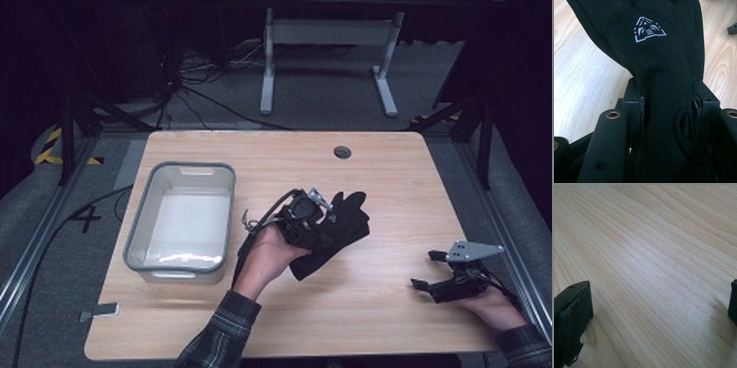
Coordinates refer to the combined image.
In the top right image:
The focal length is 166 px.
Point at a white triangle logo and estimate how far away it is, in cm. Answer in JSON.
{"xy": [649, 29], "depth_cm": 9.6}
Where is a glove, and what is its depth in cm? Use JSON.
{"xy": [658, 46], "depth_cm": 9.3}
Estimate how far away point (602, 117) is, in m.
0.075
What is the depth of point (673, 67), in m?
0.090
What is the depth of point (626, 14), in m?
0.097
